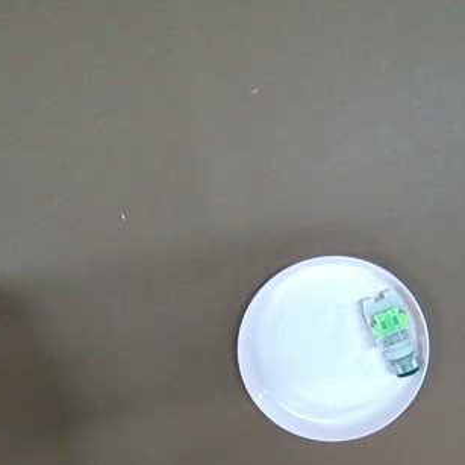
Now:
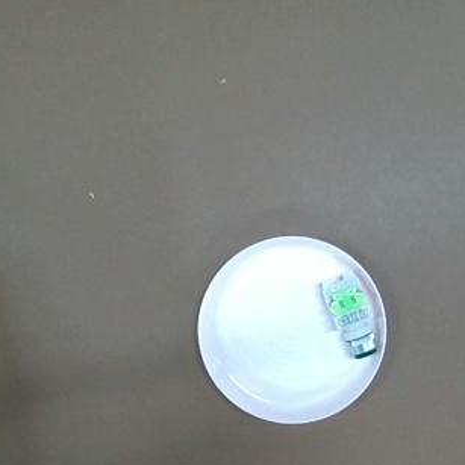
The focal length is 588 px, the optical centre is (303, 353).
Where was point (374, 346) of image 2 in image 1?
[417, 364]
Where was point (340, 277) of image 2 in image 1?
[380, 296]
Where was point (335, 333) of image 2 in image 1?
[376, 350]
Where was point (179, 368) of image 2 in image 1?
[219, 388]
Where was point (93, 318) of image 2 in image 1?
[131, 340]
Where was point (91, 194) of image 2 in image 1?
[123, 215]
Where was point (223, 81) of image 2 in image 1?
[255, 90]
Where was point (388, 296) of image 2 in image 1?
[430, 312]
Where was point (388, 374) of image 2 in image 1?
[430, 390]
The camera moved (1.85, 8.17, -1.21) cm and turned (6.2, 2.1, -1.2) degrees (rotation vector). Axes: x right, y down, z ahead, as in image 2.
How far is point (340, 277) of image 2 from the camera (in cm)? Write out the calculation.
Same point in image 1: (380, 296)
Lens distortion: small
Without the rotation = (380, 296) rotated by (-6.2, -2.1, 1.2) degrees = (358, 361)
Parallax in y = 361 − 277 = 84 px
Pixels from centre = 361 − 353 = 8 px
Depth = (focal length × move down − pixels from centre × move ahead) / parallax = (588 × 8.17 − 8 × (-1.21)) / 84 = (4803.96 − (-9.68)) / 84 = 4813.64 / 84 = 57.3 cm
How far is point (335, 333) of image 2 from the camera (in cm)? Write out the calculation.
Same point in image 1: (376, 350)
Lens distortion: small
Without the rotation = (376, 350) rotated by (-6.2, -2.1, 1.2) degrees = (354, 415)
Parallax in y = 415 − 333 = 82 px
Pixels from centre = 415 − 353 = 62 px
Depth = (focal length × move down − pixels from centre × move ahead) / parallax = (588 × 8.17 − 62 × (-1.21)) / 82 = (4803.96 − (-75.02)) / 82 = 4878.98 / 82 = 59.5 cm
